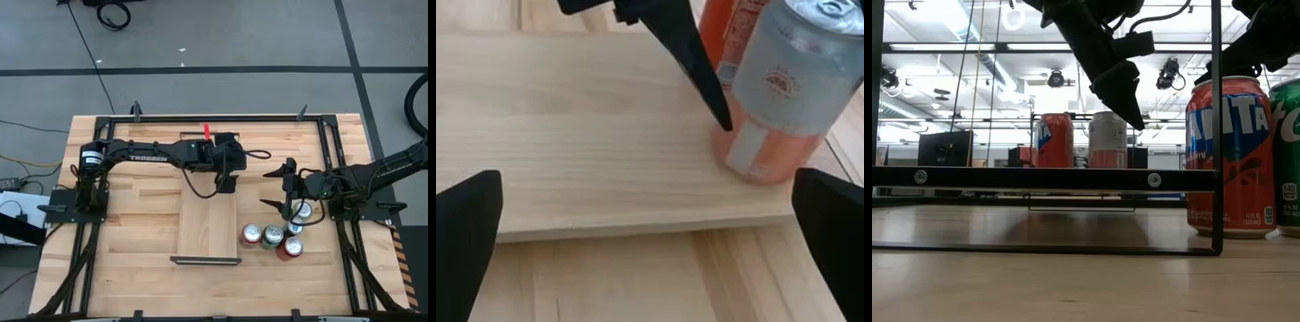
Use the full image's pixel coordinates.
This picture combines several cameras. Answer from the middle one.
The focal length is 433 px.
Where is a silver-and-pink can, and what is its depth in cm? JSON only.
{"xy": [791, 80], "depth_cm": 23.1}
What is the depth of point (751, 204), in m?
0.285
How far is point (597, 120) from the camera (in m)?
0.323
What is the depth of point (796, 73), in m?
0.228
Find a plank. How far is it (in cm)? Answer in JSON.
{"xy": [496, 121], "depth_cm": 31.1}
